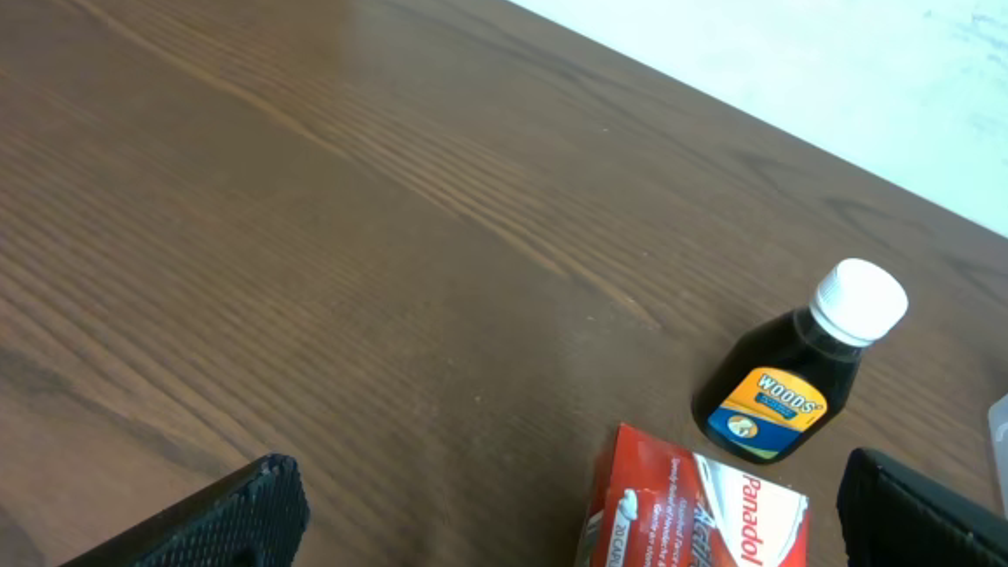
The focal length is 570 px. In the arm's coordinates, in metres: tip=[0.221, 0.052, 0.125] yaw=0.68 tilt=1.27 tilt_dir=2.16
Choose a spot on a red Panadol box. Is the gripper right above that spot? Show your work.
Red Panadol box: at (705, 526)
Spot straight below the gripper: below the picture
Offset right in the picture ~ 0.091 m
Offset up in the picture ~ 0.045 m
Picture right, in the arm's axes = (cos(yaw), sin(yaw)) = (cos(0.68), sin(0.68)) = (0.778, 0.629)
Picture up, in the arm's axes = (-sin(yaw), cos(yaw)) = (-0.629, 0.778)
Move = offset right * picture right + offset up * picture up = 0.091 * (0.778, 0.629) + 0.045 * (-0.629, 0.778) = (0.042, 0.092) m
New position = tip + move = (0.221, 0.052) + (0.042, 0.092) = (0.263, 0.144) m
Length of the move = sqrt(0.042**2 + 0.092**2) = 0.101 m
Lined up (within 0.02 m)? 0.101 >= 0.02, so no
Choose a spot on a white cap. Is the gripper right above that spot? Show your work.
White cap: at (860, 300)
Spot straight below the gripper: below the picture
Offset right in the picture ~ 0.128 m
Offset up in the picture ~ 0.105 m
Picture right, in the arm's axes = (cos(yaw), sin(yaw)) = (cos(0.68), sin(0.68)) = (0.778, 0.629)
Picture up, in the arm's axes = (-sin(yaw), cos(yaw)) = (-0.629, 0.778)
Move = offset right * picture right + offset up * picture up = 0.128 * (0.778, 0.629) + 0.105 * (-0.629, 0.778) = (0.034, 0.162) m
New position = tip + move = (0.221, 0.052) + (0.034, 0.162) = (0.255, 0.214) m
Length of the move = sqrt(0.034**2 + 0.162**2) = 0.166 m
Lined up (within 0.02 m)? 0.166 >= 0.02, so no
